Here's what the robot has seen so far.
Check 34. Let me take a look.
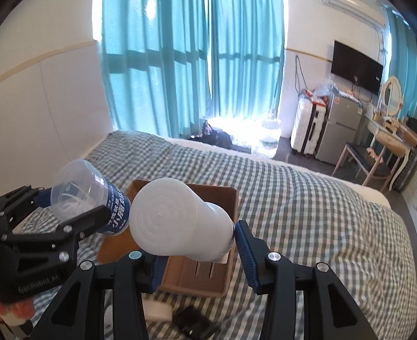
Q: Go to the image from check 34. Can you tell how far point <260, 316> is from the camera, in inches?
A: 7.8 inches
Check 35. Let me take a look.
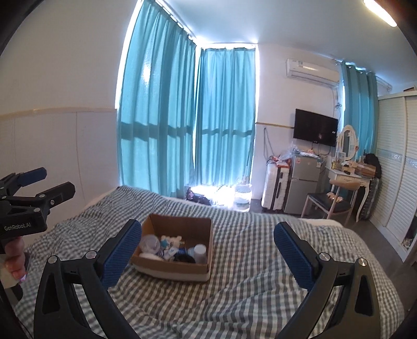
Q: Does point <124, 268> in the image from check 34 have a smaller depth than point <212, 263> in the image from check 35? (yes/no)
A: yes
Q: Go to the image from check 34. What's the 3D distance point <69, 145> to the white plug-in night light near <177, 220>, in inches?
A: 33.3 inches
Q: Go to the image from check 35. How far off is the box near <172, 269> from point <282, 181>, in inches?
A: 72.0 inches
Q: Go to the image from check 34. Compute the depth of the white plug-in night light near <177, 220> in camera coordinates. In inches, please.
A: 2.6 inches
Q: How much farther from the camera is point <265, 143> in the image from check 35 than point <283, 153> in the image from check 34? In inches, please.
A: 16.7 inches
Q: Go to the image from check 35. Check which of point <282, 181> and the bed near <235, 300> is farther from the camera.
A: point <282, 181>
